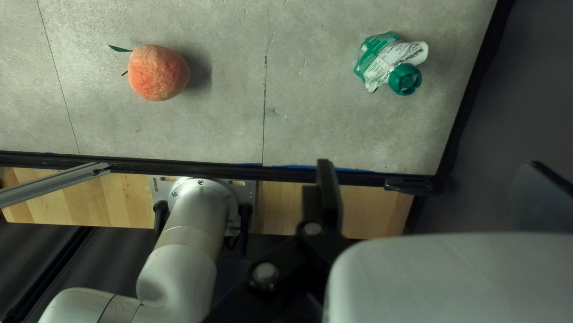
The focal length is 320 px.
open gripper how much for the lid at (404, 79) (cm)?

3.2 cm

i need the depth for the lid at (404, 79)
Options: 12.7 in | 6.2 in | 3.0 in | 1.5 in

12.7 in

